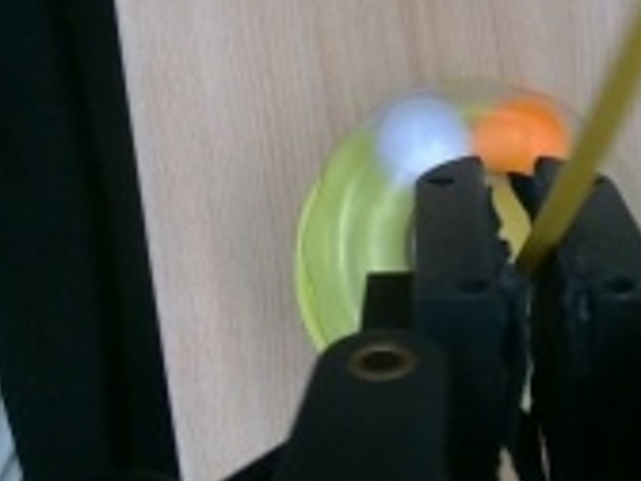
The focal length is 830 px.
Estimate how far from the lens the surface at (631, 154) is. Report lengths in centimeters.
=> 24.1 cm
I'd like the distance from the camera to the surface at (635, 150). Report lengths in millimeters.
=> 241 mm
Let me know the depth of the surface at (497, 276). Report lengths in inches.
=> 3.2 in
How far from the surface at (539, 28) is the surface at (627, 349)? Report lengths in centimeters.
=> 18.7 cm
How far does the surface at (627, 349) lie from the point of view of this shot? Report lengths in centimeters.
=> 7.6 cm
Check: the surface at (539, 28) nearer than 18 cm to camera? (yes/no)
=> No
